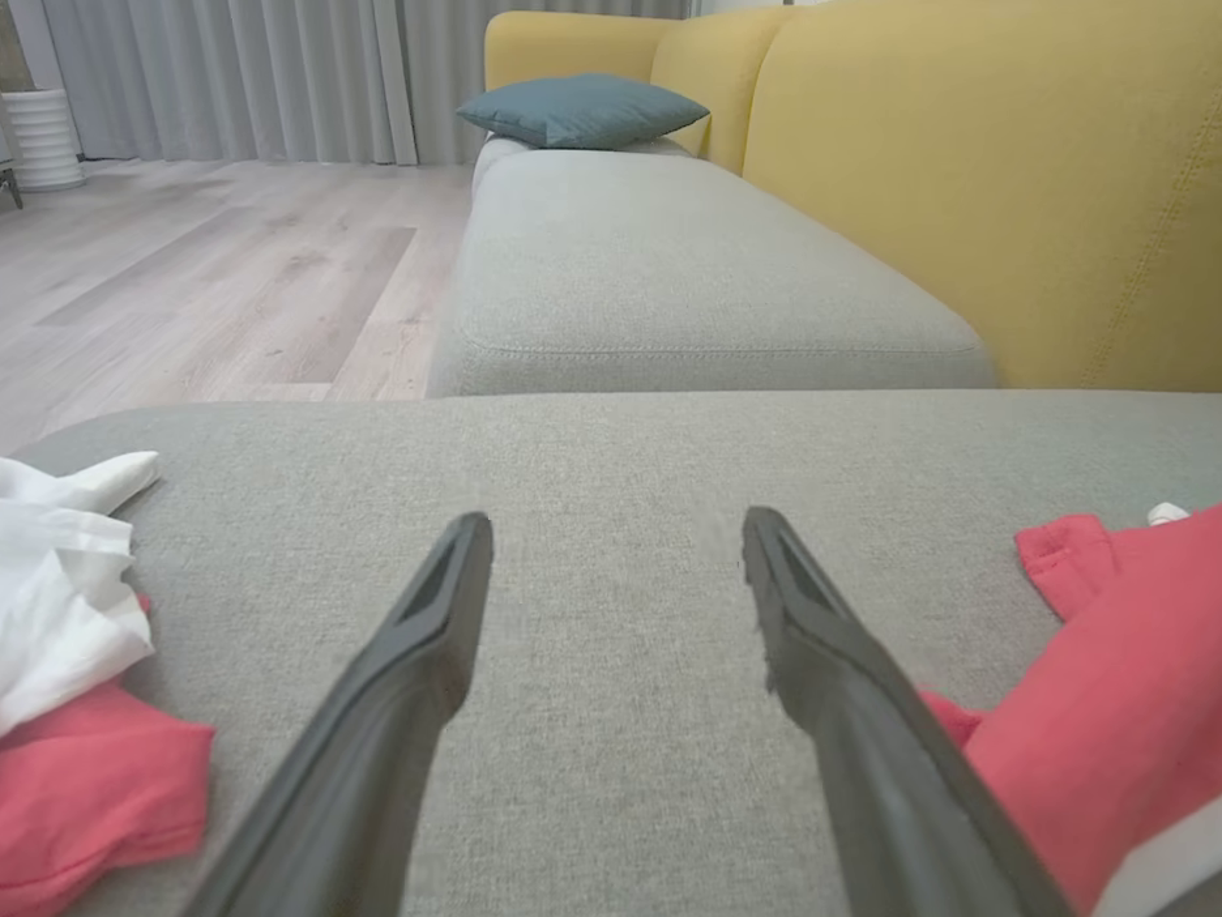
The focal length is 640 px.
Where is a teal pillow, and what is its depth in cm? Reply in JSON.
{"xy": [588, 111], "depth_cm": 149.9}
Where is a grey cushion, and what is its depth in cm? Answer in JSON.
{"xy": [622, 784], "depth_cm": 18.3}
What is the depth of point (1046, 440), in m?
0.37
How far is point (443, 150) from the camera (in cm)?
338.3
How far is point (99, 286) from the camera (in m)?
1.59
